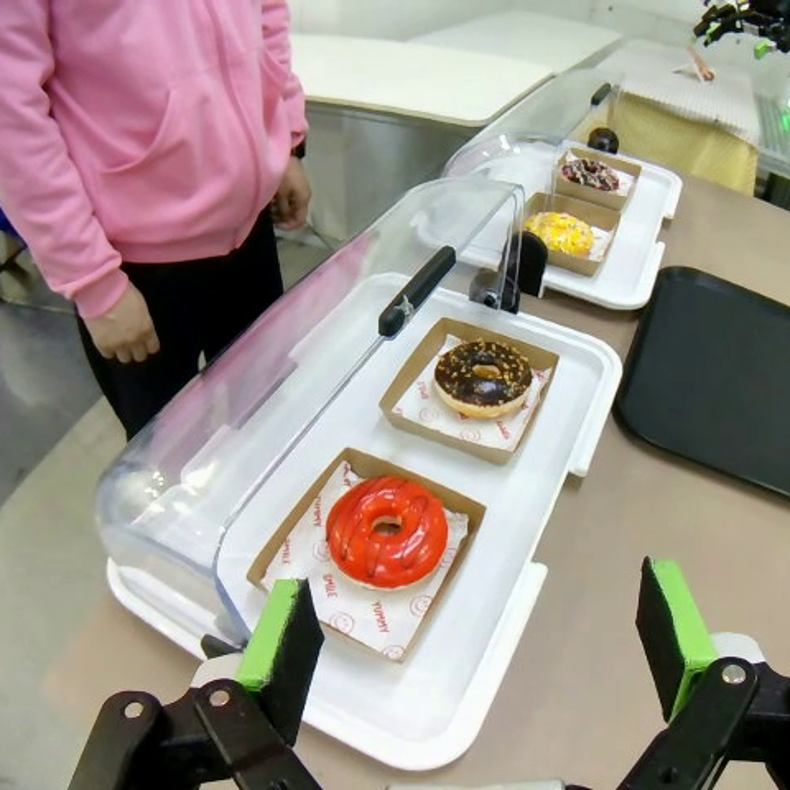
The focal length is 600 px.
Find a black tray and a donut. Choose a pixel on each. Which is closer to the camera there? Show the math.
Black tray: pixel (729, 385), depth ~ 61.6 cm
Donut: pixel (385, 527), depth ~ 45.5 cm
Comparison: 45.5 < 61.6
Answer: donut
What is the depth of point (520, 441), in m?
0.528
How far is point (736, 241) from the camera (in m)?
0.849
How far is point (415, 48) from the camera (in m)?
1.559
